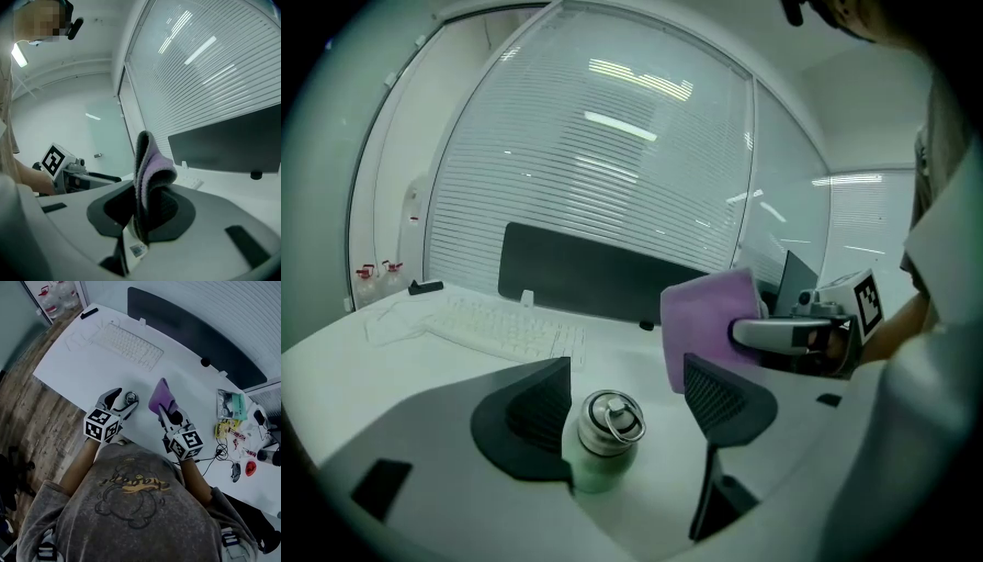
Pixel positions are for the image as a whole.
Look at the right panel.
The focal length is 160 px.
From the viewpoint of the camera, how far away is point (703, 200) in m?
0.60

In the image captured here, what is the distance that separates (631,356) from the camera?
0.40 metres

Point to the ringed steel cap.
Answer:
(604, 440)

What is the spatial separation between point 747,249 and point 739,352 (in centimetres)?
74.4

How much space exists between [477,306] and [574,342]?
280 mm

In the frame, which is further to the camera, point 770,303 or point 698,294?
point 770,303

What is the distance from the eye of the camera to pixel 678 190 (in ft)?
1.87

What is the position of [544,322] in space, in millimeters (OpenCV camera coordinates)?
(-215, 112, 375)

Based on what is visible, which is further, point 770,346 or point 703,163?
point 703,163

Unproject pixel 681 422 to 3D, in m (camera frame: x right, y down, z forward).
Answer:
(0.090, 0.260, 0.237)

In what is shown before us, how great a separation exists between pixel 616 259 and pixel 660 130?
52.6cm

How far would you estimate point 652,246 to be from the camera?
23.30 inches

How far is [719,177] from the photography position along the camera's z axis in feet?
1.96

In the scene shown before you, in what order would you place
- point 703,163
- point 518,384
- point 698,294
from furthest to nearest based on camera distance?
point 703,163 → point 698,294 → point 518,384

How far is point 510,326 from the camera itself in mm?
315

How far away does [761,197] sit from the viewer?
2.168ft

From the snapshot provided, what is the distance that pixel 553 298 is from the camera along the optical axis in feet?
1.65

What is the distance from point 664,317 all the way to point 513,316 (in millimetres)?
367
